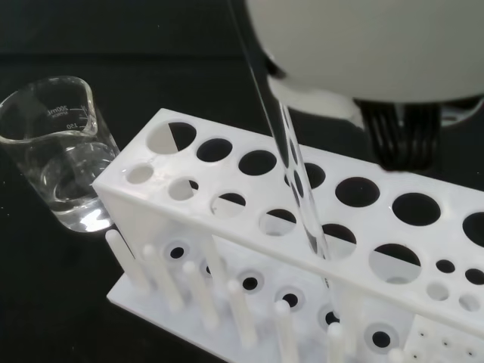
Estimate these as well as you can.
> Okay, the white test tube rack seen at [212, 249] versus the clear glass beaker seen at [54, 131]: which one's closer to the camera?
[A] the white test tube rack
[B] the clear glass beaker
[A]
